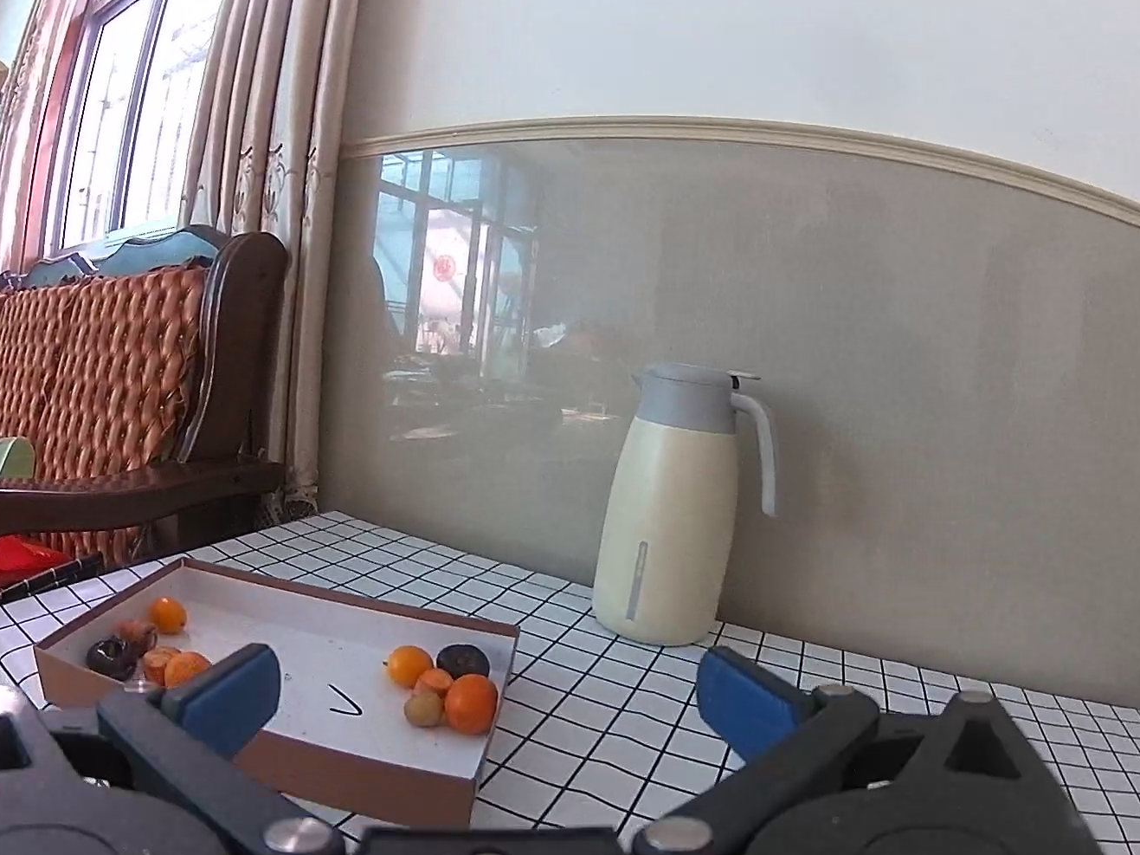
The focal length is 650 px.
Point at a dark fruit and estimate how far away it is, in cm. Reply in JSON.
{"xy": [461, 659], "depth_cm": 51.1}
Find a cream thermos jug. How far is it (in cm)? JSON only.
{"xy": [667, 516], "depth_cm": 59.2}
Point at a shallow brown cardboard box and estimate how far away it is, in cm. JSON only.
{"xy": [368, 776], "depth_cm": 34.2}
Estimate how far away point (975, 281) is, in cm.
51.8
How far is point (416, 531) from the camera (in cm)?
91.7
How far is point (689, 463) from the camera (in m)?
0.582
